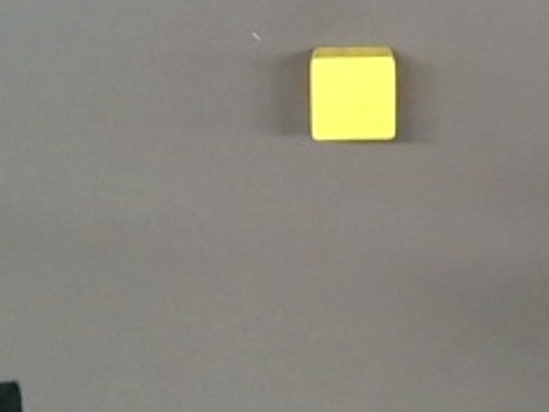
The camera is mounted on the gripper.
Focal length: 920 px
Q1. Let's figure out how wide the yellow cube is.
1. 5.0 centimetres
2. 22.1 centimetres
3. 10.5 centimetres
A1. 1.

